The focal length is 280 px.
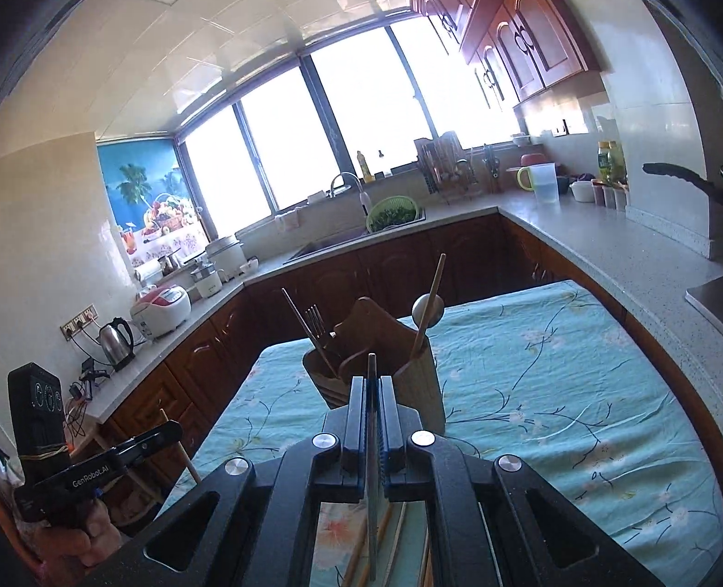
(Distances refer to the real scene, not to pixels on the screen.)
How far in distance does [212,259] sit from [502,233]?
1.70 m

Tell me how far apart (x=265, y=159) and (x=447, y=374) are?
2215 mm

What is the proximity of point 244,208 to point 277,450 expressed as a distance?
2247 mm

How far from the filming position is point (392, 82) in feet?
5.45

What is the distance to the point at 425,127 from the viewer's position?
1.79m

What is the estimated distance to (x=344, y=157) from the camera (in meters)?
1.94

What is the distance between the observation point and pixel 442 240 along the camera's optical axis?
1.22 meters

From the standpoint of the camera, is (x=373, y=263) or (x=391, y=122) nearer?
(x=373, y=263)

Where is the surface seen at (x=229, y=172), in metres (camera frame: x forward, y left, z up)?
(2.056, 1.114, 1.035)

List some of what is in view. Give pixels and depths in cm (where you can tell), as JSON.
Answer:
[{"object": "kitchen counter", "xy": [593, 234], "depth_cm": 49.9}, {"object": "metal chopstick", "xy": [372, 479]}, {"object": "holder", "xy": [385, 364], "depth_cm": 29.9}]

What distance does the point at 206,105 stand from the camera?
1.70 m

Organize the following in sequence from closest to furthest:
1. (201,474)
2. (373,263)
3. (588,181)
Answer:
(201,474)
(588,181)
(373,263)

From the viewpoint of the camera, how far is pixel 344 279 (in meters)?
1.43

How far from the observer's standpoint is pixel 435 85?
1592 mm

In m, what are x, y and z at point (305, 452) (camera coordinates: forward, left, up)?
(0.071, 0.016, -0.045)

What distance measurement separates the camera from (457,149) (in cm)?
143.6

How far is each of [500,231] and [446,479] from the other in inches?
49.45

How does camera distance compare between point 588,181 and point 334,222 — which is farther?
point 334,222
